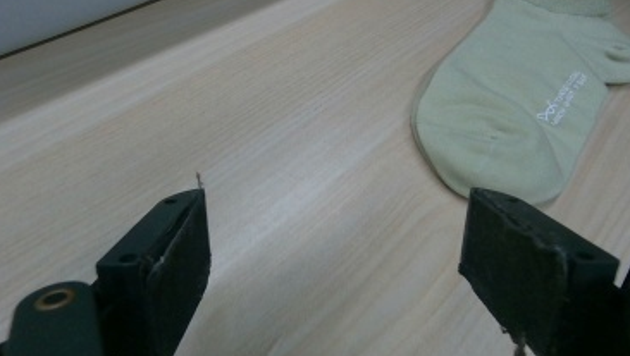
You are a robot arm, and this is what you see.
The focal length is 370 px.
Operator: How far is the sock near (527, 107) from me, looking through this camera (m)? Roughly is fine. Number only.
Robot: 0.20
